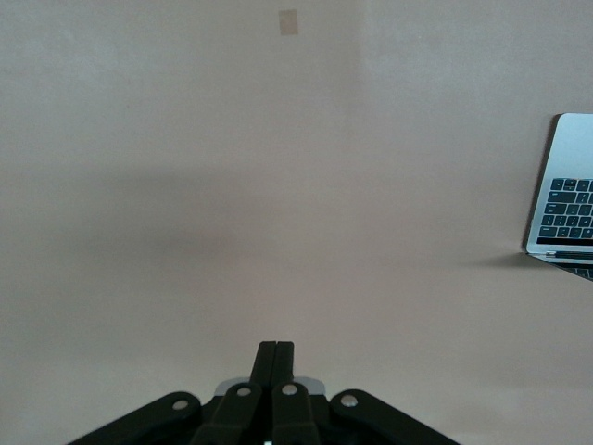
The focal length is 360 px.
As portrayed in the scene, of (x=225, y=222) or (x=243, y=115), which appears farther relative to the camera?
(x=225, y=222)

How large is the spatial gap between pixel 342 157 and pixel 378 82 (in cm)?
11.3

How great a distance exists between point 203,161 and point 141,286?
240 mm

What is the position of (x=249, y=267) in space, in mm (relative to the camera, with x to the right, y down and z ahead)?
(-80, 66, 581)

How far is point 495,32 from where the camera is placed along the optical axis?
0.470m

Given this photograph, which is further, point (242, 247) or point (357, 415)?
point (242, 247)

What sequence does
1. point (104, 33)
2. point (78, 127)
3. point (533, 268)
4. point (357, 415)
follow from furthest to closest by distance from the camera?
point (533, 268) > point (78, 127) > point (104, 33) > point (357, 415)

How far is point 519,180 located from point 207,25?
495 millimetres

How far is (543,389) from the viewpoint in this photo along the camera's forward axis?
0.644 m

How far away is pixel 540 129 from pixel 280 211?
15.48 inches

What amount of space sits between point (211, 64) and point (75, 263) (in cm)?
38.8

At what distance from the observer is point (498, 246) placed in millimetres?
562

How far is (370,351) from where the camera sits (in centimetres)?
62.6

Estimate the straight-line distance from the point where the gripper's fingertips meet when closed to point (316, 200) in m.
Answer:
0.396

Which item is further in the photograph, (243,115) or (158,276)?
(158,276)

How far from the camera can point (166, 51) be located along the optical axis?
485 millimetres

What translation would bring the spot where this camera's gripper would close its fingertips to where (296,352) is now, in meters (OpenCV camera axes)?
(0.006, 0.159, 0.465)

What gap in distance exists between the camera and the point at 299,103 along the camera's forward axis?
0.503 m

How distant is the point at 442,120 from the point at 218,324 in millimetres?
479

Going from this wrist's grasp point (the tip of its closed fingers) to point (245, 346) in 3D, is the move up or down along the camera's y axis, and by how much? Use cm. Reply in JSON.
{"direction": "down", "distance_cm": 14.7}

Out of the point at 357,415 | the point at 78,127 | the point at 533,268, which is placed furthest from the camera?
the point at 533,268

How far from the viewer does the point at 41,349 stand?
2.093 ft

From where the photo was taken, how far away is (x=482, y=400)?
655mm

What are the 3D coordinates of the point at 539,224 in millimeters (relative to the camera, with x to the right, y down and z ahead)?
(369, -3, 547)

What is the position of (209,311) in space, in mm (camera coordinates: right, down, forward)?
(-152, 145, 608)

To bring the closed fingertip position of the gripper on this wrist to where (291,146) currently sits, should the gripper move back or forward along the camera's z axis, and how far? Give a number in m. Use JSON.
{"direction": "forward", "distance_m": 0.357}

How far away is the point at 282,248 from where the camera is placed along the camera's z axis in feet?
1.870
